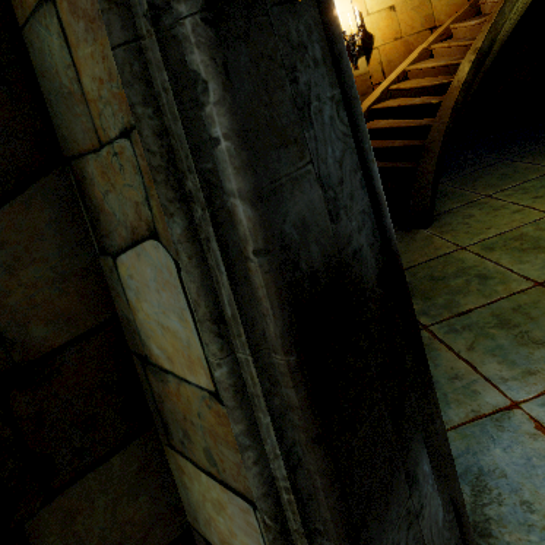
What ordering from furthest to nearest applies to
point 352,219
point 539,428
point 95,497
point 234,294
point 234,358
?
point 539,428 > point 95,497 > point 352,219 > point 234,358 > point 234,294

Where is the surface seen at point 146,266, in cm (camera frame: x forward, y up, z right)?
(153, 2, -43)

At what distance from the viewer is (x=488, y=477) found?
3.08 metres

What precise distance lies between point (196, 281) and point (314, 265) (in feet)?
1.04

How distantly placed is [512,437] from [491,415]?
205mm

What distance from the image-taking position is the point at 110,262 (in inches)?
68.4

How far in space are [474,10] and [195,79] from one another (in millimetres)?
8850

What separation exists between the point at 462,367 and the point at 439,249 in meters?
2.17

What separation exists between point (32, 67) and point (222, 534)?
6.40 ft

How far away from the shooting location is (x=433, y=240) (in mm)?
6036

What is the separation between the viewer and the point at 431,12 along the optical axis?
835 cm

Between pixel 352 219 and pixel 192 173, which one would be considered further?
pixel 352 219

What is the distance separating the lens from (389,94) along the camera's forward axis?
27.7 ft

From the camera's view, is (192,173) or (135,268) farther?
(135,268)

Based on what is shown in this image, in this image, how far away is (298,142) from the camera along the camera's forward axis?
1.20m

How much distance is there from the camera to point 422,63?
7970mm

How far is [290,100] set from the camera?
1163 millimetres

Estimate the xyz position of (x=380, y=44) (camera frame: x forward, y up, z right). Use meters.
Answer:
(8.47, 4.24, 1.97)

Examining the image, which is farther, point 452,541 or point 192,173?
point 452,541

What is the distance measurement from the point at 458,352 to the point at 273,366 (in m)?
3.22

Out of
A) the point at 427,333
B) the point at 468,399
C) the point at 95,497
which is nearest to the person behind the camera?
the point at 95,497

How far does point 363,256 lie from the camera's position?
1457 millimetres

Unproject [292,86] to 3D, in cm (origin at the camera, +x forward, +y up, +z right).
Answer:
(117, 48, 5)
